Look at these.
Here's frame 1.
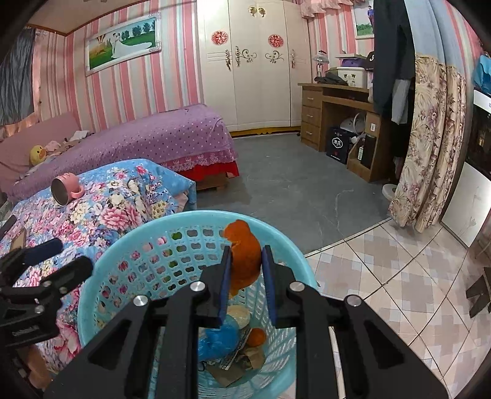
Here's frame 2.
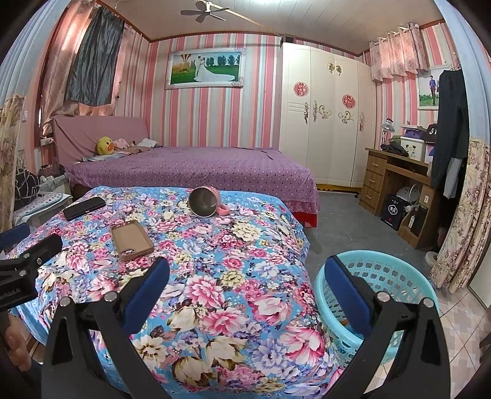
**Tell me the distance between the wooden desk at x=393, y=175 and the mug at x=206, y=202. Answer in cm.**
208.0 cm

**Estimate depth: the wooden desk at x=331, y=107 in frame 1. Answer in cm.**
160.7 cm

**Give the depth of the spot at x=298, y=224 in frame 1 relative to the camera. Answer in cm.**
96.9 cm

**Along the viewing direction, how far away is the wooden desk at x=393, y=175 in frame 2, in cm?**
161.2 cm

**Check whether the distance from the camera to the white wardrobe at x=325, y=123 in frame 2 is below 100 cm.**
no

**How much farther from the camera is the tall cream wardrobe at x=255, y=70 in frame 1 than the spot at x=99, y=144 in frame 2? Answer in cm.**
45.7 cm

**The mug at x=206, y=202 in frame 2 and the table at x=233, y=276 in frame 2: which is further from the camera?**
the mug

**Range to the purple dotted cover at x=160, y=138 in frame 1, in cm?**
94.5 cm

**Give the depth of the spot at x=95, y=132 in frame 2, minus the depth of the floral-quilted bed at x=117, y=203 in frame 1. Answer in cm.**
125.2 cm

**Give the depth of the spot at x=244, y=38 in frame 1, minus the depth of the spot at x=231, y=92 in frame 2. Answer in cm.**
-96.6 cm

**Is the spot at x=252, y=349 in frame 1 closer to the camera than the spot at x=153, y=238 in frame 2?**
yes

